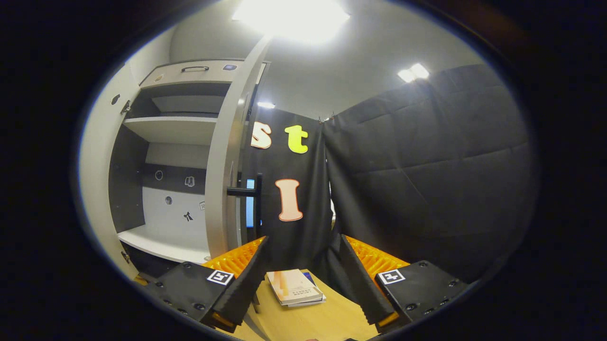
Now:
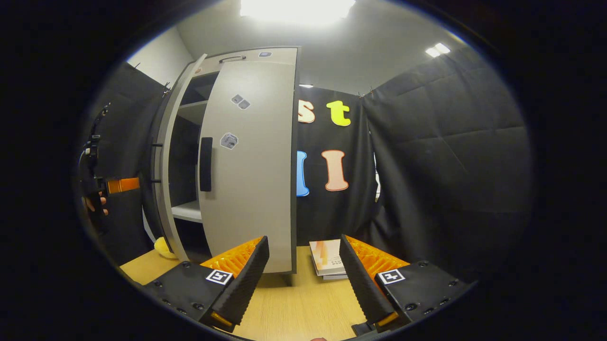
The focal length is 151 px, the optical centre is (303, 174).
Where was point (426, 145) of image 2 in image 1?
[386, 175]
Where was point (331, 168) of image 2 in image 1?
[285, 198]
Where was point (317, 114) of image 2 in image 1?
[274, 139]
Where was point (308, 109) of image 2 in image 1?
[266, 133]
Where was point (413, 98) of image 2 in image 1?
[377, 126]
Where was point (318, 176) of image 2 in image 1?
[271, 207]
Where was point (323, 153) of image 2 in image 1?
[277, 182]
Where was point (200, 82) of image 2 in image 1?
[158, 92]
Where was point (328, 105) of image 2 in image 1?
[286, 129]
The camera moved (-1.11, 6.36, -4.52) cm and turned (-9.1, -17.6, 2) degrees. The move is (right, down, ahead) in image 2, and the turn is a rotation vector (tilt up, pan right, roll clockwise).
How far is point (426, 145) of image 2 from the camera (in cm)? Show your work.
Same point in image 1: (386, 175)
Lens distortion: too large to triangulate
Estimated depth: about 61.8 cm
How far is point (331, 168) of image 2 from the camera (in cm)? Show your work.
Same point in image 1: (285, 198)
Lens distortion: small
With the camera's turn undone = (285, 198) rotated by (9.1, 17.6, -2) degrees = (332, 174)
Parallax in y = 174 - 168 = 6 px, too small to triangulate
Estimated depth: about 98.1 cm
